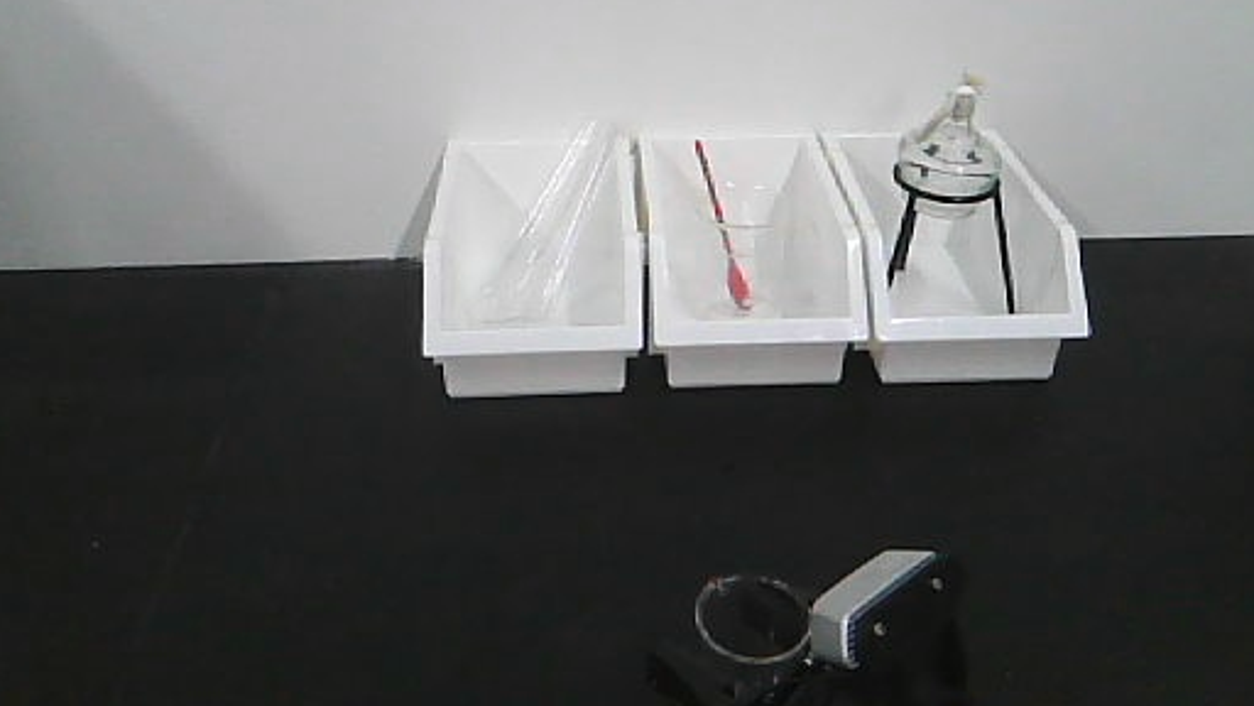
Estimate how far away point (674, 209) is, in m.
1.056
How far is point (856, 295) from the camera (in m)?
0.870
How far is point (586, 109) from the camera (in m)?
1.019
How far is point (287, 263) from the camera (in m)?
1.063
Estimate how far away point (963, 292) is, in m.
1.014
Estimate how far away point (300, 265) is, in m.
1.060
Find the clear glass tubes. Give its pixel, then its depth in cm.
(525, 278), 101.1 cm
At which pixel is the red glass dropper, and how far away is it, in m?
(738, 283), 0.988 m
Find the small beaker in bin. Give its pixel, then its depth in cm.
(753, 251), 99.8 cm
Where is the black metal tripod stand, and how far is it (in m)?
(907, 219), 1.050 m
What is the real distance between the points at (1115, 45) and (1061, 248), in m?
0.239
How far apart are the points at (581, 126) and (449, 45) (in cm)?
13.0
